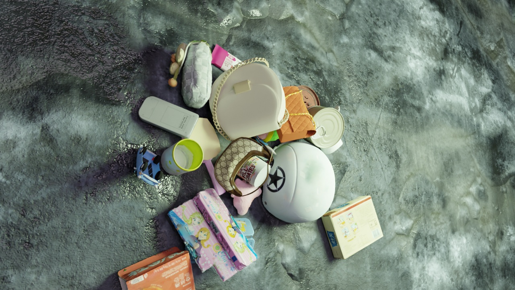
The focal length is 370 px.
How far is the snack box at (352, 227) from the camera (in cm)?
126.8
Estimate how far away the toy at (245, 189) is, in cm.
107.5
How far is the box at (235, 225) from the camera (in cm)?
101.5
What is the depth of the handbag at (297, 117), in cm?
110.7
